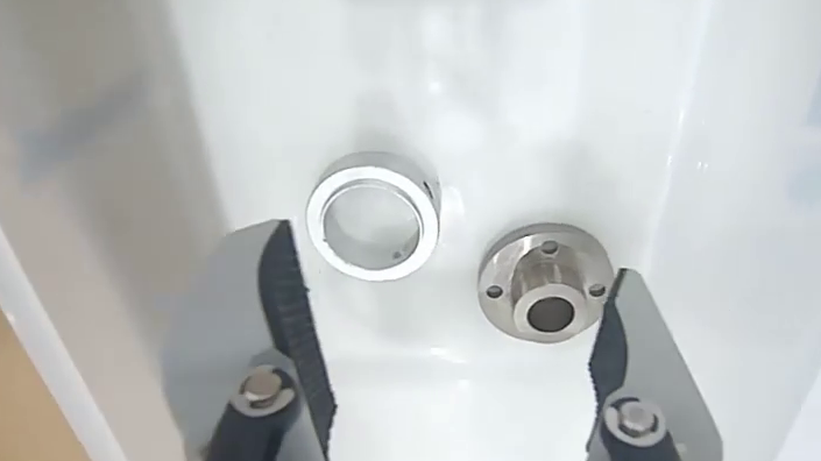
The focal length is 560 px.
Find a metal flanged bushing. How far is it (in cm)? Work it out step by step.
Position in the image: (547, 279)
Endpoints: (533, 340), (556, 224)
Size in the image = √((556 - 533)² + (340 - 224)²) = 118 px
Actual size ≈ 4.6 cm
Depth = focal length · actual size / size in the image = 560 · 4.6 / 118 = 21.8 cm
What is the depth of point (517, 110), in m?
0.192
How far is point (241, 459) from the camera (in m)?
0.081
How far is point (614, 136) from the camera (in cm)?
19.6
